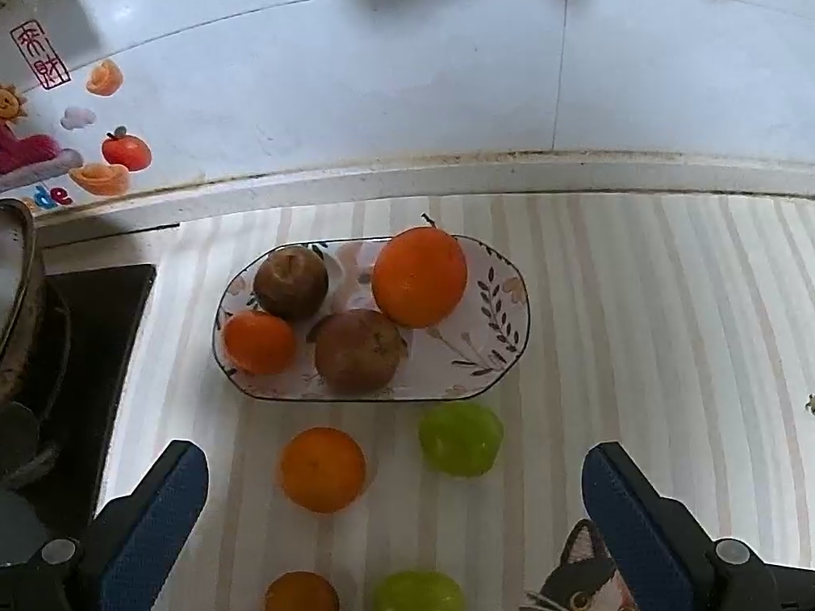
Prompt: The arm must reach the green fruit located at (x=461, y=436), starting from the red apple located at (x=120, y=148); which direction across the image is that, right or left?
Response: Right.

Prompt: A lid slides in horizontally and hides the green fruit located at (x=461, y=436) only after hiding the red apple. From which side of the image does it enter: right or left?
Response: Left.

